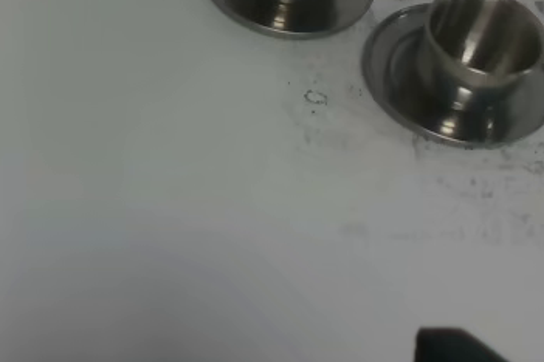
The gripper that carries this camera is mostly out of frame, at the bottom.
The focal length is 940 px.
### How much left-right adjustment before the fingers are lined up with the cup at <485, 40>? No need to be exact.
About 17 centimeters to the right, I think.

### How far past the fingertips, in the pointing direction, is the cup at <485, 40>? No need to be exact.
34 centimeters.

